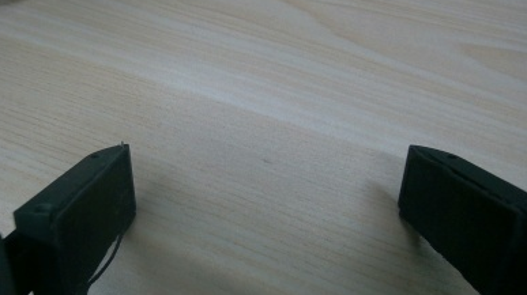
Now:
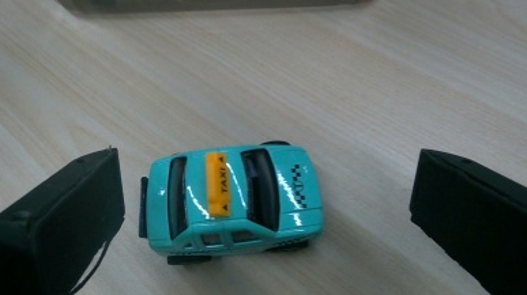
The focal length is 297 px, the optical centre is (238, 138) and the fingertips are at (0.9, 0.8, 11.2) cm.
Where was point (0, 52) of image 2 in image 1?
out of view
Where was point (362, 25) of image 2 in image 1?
[16, 17]
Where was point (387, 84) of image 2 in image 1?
[24, 74]
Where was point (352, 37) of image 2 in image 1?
out of view
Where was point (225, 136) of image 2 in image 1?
out of view
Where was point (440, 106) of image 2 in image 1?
[77, 84]
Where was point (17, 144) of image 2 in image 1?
out of view
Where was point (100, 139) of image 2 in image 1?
out of view
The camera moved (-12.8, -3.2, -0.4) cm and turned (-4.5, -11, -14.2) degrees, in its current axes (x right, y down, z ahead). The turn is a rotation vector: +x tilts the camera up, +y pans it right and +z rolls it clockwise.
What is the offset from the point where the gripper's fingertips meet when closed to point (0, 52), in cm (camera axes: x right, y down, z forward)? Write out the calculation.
Match in image 1: out of view, so can't triangulate
Estimated depth ≈ 16.9 cm
Right of the camera ≈ -13.7 cm
Down from the camera ≈ -5.0 cm
From the fingertips = (right, down, depth) − fingertips = (-13.7, -5.0, 16.9) − (0.9, 0.8, 11.2) = (-14.6, -5.8, 5.7) cm
Between the fingers? no
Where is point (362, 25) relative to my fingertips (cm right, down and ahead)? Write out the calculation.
Match in image 1: (16, 17)
Lens distortion: small
Without the rotation = (16, 17) rotated by (4.5, 11, 14.2) degrees = (123, -38)
Shift in x = 123 − 362 = -239 px
Pixels from centre = 123 − 238 = -115 px
Depth = (focal length × move right − pixels from centre × move ahead) ÷ shift = (297 × (-12.8) − (-115) × (-0.4)) ÷ (-239) = (-3801.6 − 46) ÷ (-239) = -3847.6 ÷ (-239) = 16.1 cm
Right of the camera = (x − centre x) × depth ÷ focal length = (362 − 238) × 16.1 ÷ 297 = 6.7 cm
Down from the camera = (y − centre y) × depth ÷ focal length = (25 − 138) × 16.1 ÷ 297 = -6.1 cm
From the fingertips = (right, down, depth) − fingertips = (6.7, -6.1, 16.1) − (0.9, 0.8, 11.2) = (5.8, -6.9, 4.9) cm
Between the fingers? no
